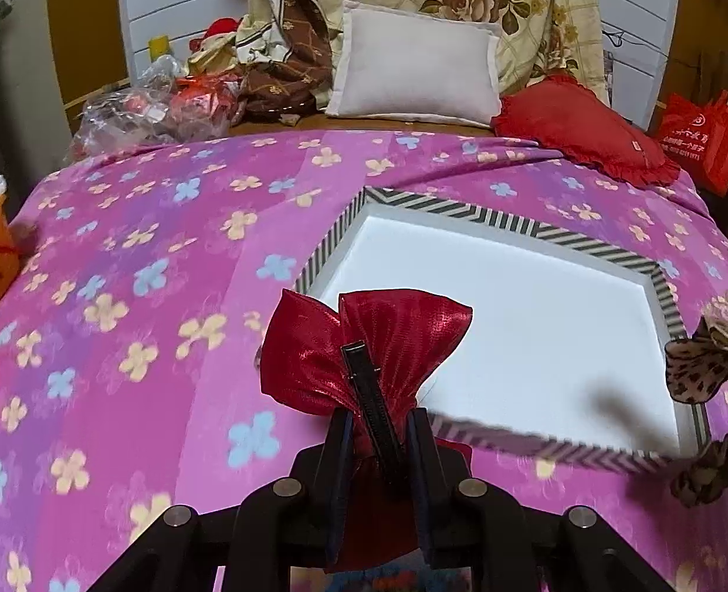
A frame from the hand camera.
[request] Is a red bow in the frame? Yes or no?
[reply] Yes.
[request] Which sits in front relative to the camera, the bed at pixel 117,284 or the spot at 389,174?
[reply] The bed at pixel 117,284.
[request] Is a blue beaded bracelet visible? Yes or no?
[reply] No.
